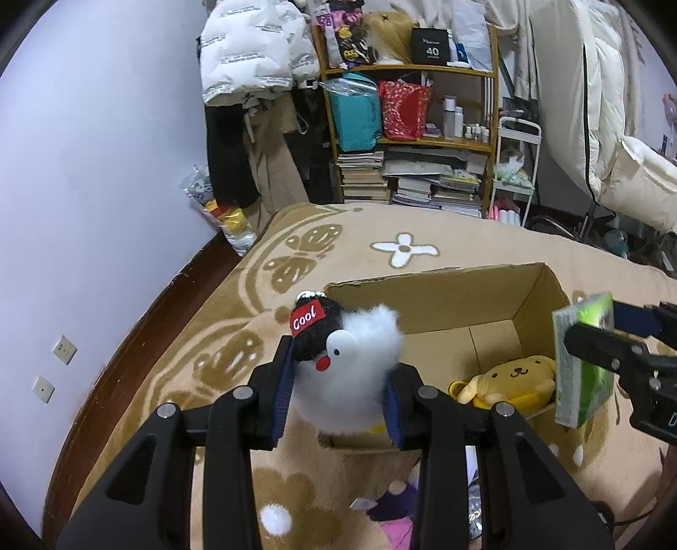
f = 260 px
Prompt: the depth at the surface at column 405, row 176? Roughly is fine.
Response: approximately 105 cm

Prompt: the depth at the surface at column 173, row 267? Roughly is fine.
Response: approximately 104 cm

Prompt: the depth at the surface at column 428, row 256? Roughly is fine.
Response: approximately 41 cm

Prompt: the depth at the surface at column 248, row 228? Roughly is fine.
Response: approximately 113 cm

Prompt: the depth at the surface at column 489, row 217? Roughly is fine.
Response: approximately 103 cm

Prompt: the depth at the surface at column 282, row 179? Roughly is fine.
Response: approximately 106 cm

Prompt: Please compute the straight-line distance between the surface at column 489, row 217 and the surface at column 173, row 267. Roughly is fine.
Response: approximately 147 cm

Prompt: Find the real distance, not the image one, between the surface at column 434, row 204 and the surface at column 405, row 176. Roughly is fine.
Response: approximately 19 cm

